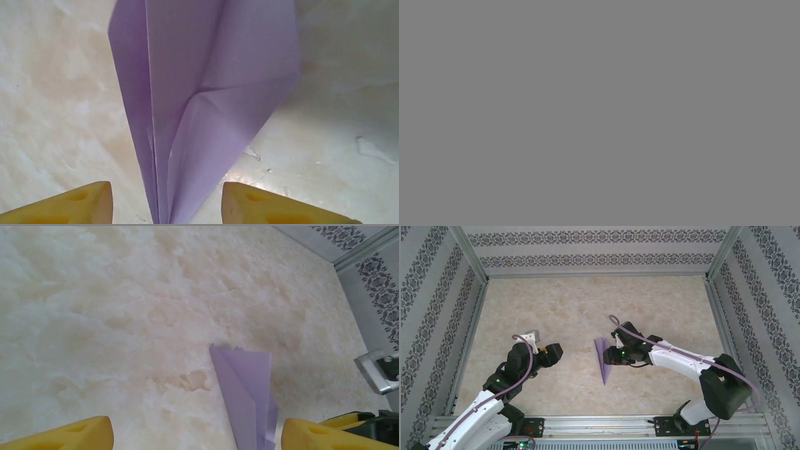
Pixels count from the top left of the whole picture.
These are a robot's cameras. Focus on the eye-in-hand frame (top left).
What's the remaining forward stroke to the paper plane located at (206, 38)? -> Around 6.9 cm to go.
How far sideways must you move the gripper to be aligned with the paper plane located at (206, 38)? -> Best guess: 1.9 cm to the right.
